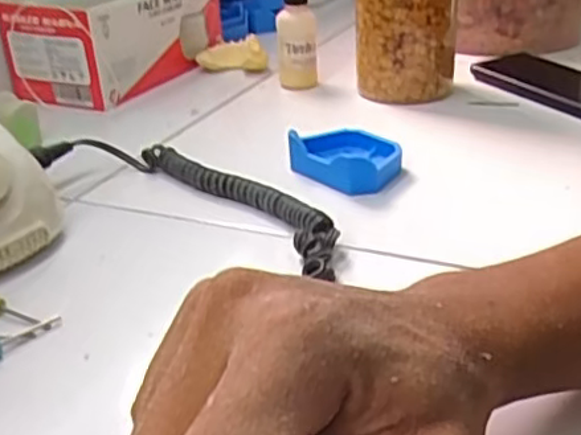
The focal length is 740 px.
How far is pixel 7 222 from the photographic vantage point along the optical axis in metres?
0.423

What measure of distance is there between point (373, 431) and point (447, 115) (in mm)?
478

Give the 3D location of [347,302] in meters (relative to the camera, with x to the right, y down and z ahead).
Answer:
(0.016, 0.023, 0.202)

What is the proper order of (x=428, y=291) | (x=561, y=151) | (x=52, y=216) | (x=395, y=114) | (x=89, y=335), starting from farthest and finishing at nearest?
1. (x=395, y=114)
2. (x=561, y=151)
3. (x=52, y=216)
4. (x=89, y=335)
5. (x=428, y=291)

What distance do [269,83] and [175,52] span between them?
0.098 m

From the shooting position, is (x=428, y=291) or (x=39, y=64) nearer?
(x=428, y=291)

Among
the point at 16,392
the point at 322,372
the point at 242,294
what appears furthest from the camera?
the point at 16,392

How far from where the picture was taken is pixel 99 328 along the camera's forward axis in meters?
0.375

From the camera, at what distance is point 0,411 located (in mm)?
326

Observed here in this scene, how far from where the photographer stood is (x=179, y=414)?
19.4 cm

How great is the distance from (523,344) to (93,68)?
0.508m

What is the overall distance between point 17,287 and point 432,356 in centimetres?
28.3

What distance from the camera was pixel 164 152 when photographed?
1.776 feet

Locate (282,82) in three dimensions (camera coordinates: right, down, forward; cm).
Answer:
(-0.7, -12.6, 70.6)

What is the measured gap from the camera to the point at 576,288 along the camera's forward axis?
0.861ft

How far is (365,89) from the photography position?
66.1 cm

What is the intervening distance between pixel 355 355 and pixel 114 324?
0.218 meters

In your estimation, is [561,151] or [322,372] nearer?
[322,372]

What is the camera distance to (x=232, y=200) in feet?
1.597

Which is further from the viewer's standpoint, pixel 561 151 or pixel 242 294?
pixel 561 151

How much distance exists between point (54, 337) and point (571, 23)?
0.658 meters

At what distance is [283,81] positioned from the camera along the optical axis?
70.4 centimetres

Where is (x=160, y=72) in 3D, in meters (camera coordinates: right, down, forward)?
(-0.127, -0.143, 0.753)
